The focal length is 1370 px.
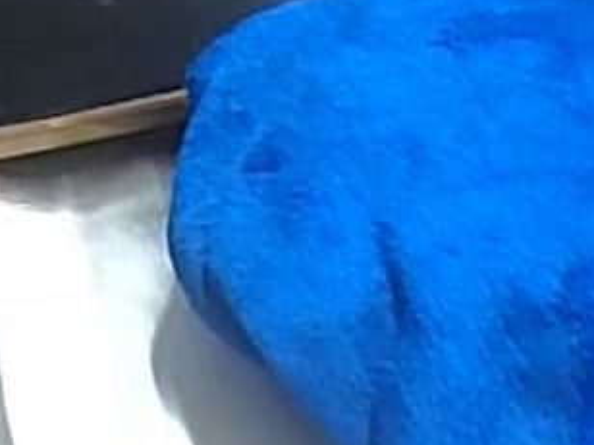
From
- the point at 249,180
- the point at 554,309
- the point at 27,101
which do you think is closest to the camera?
the point at 554,309

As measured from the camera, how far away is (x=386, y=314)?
0.239 m

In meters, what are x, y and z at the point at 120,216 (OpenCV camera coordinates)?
(-0.039, -0.001, 0.299)

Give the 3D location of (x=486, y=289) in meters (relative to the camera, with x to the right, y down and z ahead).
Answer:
(0.032, 0.011, 0.234)

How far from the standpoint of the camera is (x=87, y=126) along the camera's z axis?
0.297 metres

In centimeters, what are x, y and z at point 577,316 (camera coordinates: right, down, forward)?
(4.7, 1.6, 23.0)

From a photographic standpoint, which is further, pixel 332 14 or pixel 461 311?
pixel 332 14

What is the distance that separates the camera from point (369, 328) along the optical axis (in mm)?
240

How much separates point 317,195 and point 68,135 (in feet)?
0.244

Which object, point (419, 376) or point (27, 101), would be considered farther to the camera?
point (27, 101)

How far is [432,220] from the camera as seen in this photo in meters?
0.240

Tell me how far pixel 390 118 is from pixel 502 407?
0.057 m

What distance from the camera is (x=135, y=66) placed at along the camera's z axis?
0.296 meters

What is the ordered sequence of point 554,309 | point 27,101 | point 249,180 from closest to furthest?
point 554,309 → point 249,180 → point 27,101

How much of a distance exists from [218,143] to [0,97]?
0.058 metres

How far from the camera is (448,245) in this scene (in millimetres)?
237

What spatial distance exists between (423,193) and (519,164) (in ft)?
0.060

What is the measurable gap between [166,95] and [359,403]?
86 millimetres

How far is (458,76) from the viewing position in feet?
0.843

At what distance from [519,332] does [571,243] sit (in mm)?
17

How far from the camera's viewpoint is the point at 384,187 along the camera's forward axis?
0.245 meters

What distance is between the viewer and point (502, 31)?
10.48 inches

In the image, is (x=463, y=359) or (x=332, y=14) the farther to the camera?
(x=332, y=14)
